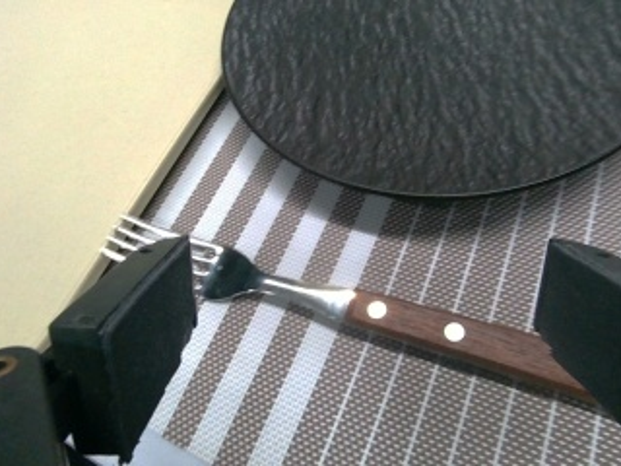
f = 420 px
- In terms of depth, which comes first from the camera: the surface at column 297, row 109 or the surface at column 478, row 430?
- The surface at column 478, row 430.
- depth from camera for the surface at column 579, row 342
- About 8.0 centimetres.
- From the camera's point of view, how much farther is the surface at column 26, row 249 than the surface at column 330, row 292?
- About 4.4 centimetres.
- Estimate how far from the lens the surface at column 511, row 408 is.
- About 14.0 centimetres.
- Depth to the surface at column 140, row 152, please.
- About 22.1 centimetres.
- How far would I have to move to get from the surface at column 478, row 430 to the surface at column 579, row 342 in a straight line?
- About 7.5 centimetres.
